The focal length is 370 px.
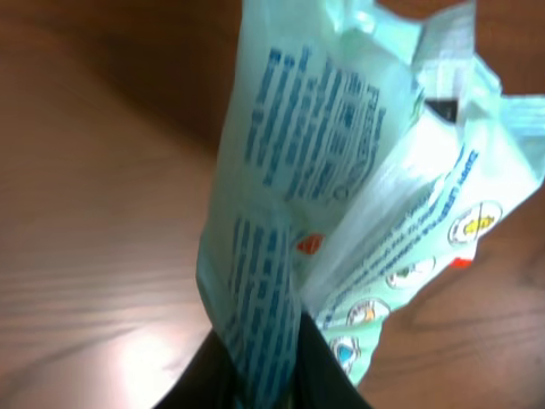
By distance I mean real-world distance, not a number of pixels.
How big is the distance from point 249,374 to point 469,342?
1.136 feet

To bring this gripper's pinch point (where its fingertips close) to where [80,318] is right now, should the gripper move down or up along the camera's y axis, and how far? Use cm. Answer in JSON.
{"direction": "down", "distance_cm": 3.9}

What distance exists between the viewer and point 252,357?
0.232ft

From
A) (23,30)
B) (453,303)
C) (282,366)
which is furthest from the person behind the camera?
(453,303)

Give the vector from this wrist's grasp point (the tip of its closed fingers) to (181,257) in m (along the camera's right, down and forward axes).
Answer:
(-0.057, 0.002, 0.154)

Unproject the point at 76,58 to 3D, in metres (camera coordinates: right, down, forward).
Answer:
(-0.119, -0.089, 0.218)

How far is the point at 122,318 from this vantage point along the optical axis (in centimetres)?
23.8

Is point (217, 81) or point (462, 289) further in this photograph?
point (462, 289)

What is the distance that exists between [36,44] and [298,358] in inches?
9.28

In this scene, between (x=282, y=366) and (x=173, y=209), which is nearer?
(x=282, y=366)

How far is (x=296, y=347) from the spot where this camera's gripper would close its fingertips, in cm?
2.5

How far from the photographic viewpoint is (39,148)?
0.703ft

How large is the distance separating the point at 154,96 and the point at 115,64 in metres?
0.030

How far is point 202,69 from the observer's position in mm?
244

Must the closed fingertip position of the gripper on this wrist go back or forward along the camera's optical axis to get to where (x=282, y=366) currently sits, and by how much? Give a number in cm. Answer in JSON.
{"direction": "back", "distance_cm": 2.7}

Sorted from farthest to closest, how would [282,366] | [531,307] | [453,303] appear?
[531,307]
[453,303]
[282,366]

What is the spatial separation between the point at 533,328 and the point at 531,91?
0.755ft

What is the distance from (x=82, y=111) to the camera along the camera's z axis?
0.725 feet

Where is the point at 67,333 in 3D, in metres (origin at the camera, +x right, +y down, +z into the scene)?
(-0.130, 0.082, 0.227)

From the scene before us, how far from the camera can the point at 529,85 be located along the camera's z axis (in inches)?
13.67

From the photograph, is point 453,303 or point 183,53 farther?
point 453,303

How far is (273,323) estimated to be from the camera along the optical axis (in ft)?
0.235

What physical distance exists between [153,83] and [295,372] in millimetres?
216

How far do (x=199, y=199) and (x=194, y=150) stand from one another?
0.108 feet

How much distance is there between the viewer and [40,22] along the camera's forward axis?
0.210 meters

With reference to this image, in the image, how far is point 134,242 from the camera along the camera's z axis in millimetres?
237

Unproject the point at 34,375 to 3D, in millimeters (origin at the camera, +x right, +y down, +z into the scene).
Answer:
(-149, 107, 223)
